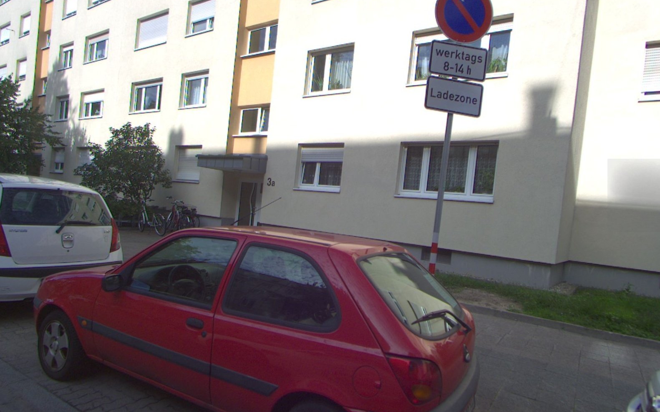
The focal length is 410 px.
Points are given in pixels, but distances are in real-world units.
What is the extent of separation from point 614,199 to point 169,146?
15301 mm

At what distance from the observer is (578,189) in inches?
404

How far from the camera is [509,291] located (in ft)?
26.5

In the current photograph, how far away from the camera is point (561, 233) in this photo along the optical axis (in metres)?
8.52

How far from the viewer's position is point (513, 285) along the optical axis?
28.1 feet

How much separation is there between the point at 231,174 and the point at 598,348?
12.4m

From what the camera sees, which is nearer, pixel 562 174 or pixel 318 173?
pixel 562 174

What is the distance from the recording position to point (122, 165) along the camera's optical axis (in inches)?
566

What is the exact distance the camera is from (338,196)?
1185 cm

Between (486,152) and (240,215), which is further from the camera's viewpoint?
(240,215)

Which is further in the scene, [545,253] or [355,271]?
[545,253]

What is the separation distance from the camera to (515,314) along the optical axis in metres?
6.56

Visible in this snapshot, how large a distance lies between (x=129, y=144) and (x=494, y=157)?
12.8 m

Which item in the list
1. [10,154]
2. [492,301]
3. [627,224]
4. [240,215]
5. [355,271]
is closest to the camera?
[355,271]

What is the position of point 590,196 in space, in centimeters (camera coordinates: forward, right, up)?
(1036, 659, 22)

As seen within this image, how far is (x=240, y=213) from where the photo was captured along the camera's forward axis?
15.3 m

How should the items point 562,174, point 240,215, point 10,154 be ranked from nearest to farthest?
point 562,174, point 240,215, point 10,154

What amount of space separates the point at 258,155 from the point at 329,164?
2956 mm

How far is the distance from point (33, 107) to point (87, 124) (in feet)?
24.8

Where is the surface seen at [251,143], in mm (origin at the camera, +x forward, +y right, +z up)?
(14597, -2743, 2112)

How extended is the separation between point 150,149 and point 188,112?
7.78ft

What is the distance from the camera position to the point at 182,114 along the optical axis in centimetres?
1653

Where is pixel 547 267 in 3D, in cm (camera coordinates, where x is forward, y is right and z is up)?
(867, 464, -127)
